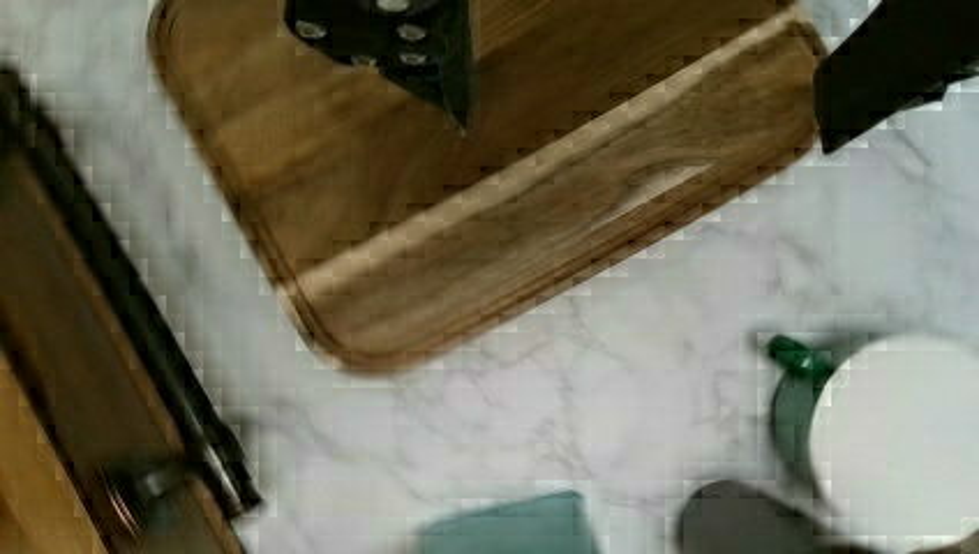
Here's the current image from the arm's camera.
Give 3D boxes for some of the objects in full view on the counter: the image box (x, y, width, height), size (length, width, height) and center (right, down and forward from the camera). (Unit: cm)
1. green mug: [767, 335, 69, 152], [8.7, 3.0, 6.0], [19.0, 7.9, 44.5] cm

